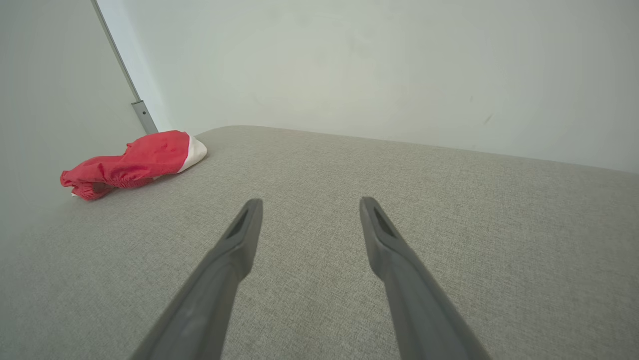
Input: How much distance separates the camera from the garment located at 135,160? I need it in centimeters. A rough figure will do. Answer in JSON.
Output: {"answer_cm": 34}
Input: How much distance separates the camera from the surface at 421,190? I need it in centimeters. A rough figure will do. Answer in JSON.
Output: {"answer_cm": 25}
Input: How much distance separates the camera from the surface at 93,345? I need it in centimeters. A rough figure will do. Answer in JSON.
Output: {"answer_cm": 17}
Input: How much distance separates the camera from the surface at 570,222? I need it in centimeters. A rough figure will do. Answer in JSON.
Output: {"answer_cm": 19}
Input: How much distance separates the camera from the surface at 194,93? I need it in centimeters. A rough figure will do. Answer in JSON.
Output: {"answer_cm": 83}
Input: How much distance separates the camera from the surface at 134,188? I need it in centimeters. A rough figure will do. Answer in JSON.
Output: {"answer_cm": 35}
